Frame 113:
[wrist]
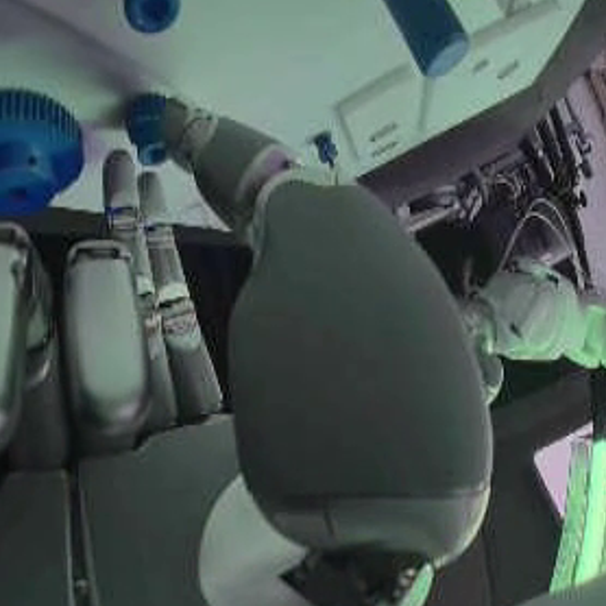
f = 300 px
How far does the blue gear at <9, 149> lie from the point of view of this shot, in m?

0.060 m

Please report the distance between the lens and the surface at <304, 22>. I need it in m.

0.086 m

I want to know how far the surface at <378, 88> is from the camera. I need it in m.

0.155 m

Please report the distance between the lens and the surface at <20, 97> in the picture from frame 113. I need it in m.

0.055 m

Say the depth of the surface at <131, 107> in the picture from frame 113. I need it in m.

0.091 m

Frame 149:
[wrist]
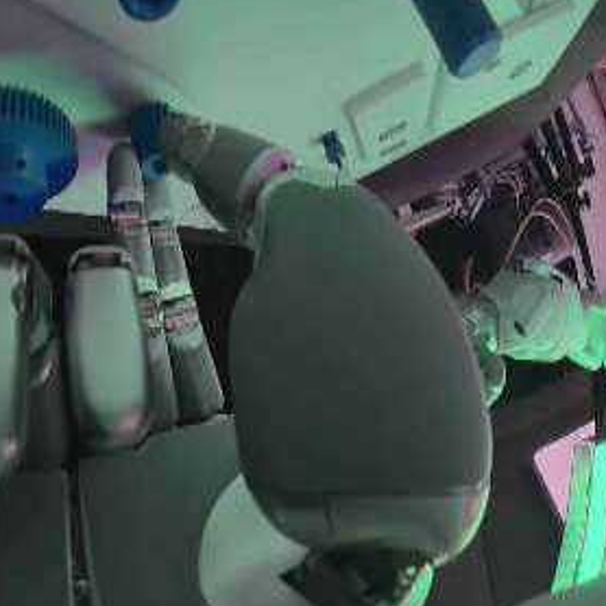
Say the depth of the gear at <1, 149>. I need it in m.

0.053 m

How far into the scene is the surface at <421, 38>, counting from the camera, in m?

0.119 m

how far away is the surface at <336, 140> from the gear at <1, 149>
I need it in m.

0.184 m

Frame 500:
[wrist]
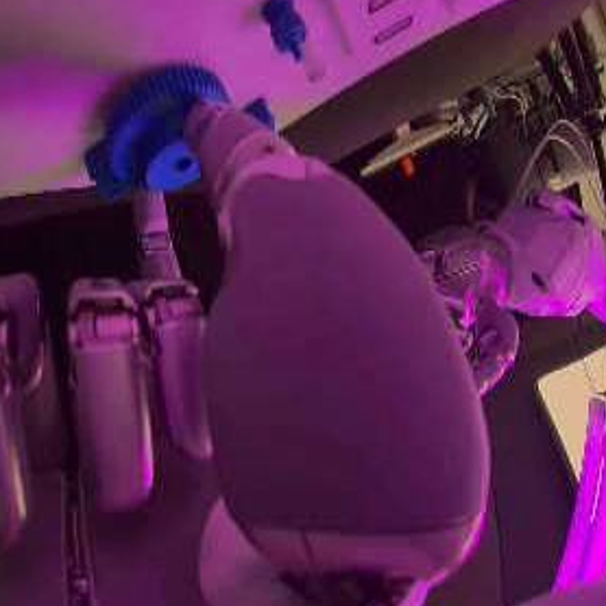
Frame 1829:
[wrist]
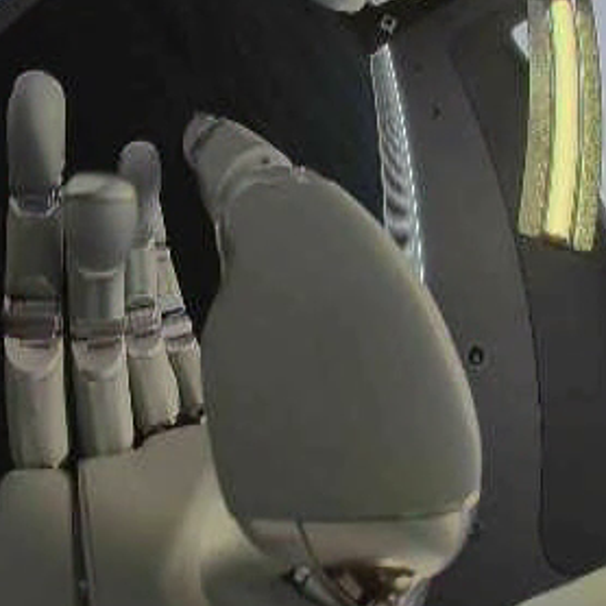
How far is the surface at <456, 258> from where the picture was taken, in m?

1.399 m

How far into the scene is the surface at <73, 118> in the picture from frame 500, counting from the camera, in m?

0.079 m

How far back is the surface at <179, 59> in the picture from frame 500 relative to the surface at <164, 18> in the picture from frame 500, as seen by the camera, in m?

0.023 m

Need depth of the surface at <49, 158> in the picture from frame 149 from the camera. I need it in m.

0.072 m

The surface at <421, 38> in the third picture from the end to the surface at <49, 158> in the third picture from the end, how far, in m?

0.174 m

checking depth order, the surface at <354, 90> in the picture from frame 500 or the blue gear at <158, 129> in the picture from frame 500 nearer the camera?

the blue gear at <158, 129> in the picture from frame 500

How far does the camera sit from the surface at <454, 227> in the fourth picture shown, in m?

1.445 m

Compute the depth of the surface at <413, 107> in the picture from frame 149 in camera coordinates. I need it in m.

0.179 m

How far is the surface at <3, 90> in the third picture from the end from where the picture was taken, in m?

0.046 m

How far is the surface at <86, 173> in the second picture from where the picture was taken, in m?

0.107 m

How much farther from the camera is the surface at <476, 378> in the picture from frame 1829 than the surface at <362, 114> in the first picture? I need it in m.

1.028 m

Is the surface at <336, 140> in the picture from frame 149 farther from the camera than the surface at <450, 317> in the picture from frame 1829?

no

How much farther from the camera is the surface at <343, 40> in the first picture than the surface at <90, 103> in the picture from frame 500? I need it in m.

0.027 m

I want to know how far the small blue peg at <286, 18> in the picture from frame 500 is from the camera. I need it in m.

0.085 m

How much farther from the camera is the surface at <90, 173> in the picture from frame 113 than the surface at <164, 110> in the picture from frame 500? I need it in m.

0.022 m

